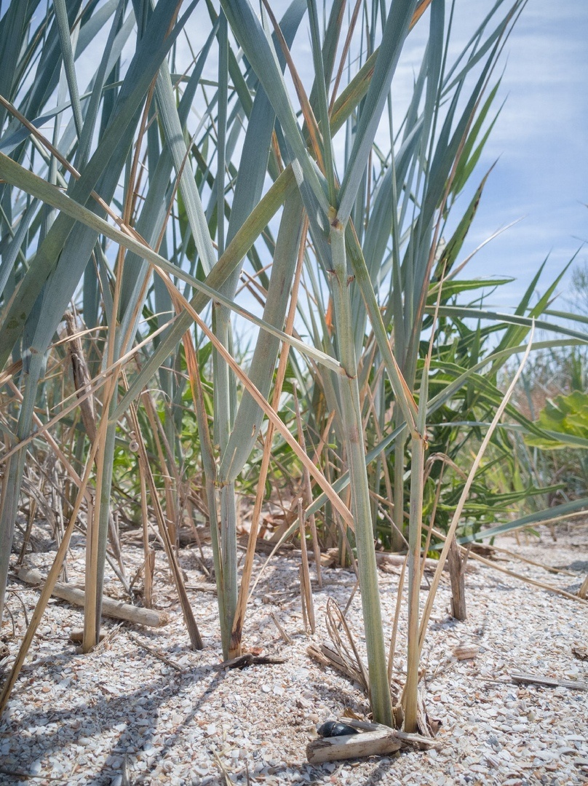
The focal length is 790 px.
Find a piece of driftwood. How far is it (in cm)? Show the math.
Location: (108, 602)
Edge pixels: (18, 576), (166, 624)
Apparent size = sqrt((166 - 18)^2 + (624 - 576)^2) = 156 px
Physical size: about 12.0 cm
Depth = focal length * physical size / apparent size = 790 * 12.0 / 156 = 60.8 cm
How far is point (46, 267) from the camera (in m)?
0.455
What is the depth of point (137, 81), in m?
0.442
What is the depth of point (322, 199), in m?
0.415
